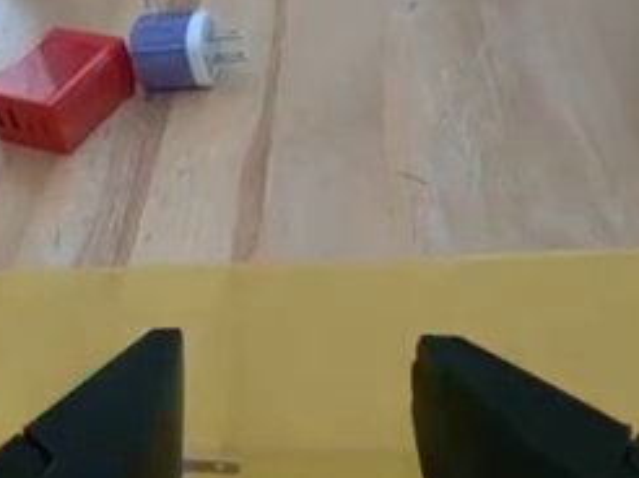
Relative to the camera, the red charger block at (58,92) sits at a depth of 353 millimeters.
